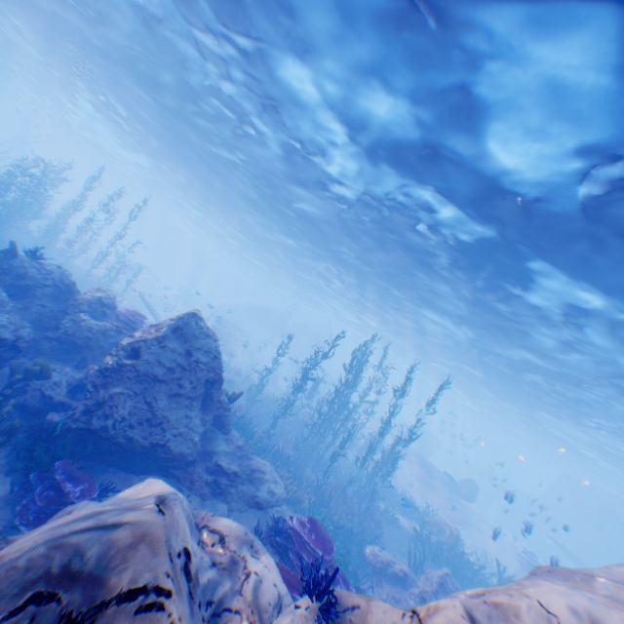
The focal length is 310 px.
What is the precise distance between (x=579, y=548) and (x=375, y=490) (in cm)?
3156

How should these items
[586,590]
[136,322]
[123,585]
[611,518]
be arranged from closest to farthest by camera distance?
1. [123,585]
2. [586,590]
3. [136,322]
4. [611,518]

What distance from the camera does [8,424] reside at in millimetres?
6672

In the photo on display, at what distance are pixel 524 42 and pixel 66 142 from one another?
68.3m

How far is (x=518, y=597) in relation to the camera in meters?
3.25

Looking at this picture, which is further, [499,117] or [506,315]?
[506,315]

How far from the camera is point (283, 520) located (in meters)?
7.90

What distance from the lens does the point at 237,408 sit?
50.2ft

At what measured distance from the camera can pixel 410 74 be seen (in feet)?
25.8

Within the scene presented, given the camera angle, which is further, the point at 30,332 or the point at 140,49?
the point at 140,49

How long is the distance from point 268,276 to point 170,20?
41453 millimetres

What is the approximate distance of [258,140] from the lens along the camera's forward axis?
15078 millimetres

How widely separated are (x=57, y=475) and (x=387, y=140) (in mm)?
12246

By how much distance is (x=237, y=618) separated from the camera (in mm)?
3977

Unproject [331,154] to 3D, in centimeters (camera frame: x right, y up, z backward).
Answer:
(77, 641, -1270)

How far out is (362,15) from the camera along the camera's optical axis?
7281 mm

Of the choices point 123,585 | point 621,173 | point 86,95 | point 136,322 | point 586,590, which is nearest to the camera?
point 123,585

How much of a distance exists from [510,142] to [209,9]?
9913mm

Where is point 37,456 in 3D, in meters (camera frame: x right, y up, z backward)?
(-5.41, -2.85, -6.14)

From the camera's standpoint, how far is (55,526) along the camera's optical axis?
2357 millimetres

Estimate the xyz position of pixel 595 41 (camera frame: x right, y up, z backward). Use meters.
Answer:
(4.93, 4.71, -5.43)

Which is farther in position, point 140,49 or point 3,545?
point 140,49

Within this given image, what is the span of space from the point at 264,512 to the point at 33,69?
38.4 m
